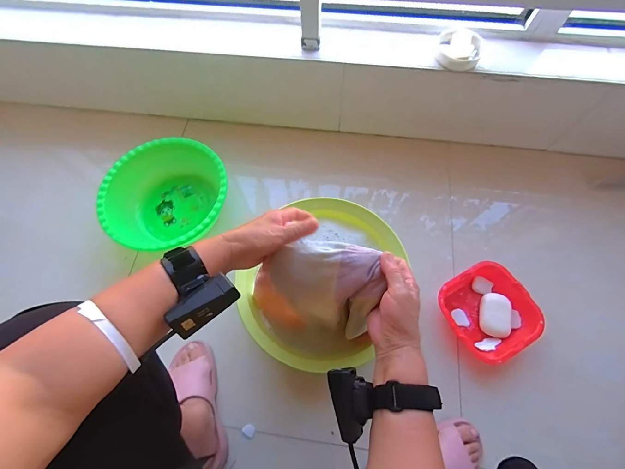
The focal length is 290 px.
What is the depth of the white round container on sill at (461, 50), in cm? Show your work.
Edge pixels: (436, 49), (481, 49)
Actual size: about 10.2 cm
Size in pixels = 481 - 436 = 45 px
Distance from the camera = focal length * actual size / size in pixels = 290 * 10.2 / 45 = 65.7 cm
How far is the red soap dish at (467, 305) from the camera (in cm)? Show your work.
Edge pixels: (460, 273), (519, 353)
Actual size: about 22.6 cm
Size in pixels = sqrt((519 - 460)^2 + (353 - 273)^2) = 99 px
Distance from the camera = focal length * actual size / size in pixels = 290 * 22.6 / 99 = 66.2 cm
